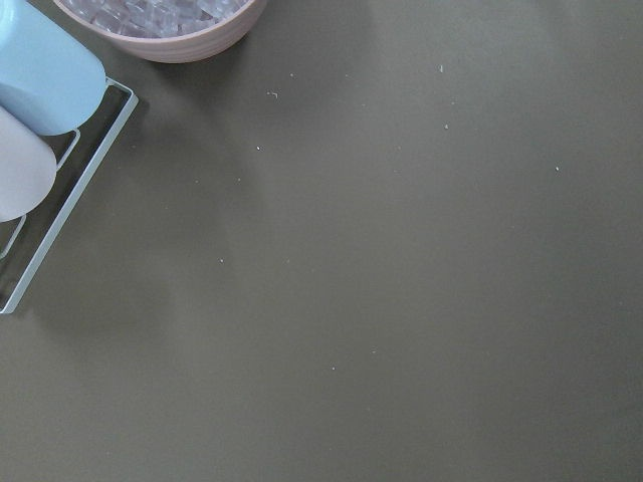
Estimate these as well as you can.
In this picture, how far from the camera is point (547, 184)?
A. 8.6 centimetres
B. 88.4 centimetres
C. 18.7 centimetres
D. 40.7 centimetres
D.
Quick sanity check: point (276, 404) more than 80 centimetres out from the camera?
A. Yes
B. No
B.
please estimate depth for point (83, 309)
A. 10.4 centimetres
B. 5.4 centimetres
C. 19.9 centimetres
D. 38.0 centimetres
D.
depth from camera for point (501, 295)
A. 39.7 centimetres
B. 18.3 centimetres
A.
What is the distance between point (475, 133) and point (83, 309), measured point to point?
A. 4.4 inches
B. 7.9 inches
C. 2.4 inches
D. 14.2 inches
D.
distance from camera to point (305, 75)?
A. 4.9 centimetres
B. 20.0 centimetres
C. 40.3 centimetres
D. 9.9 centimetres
C.
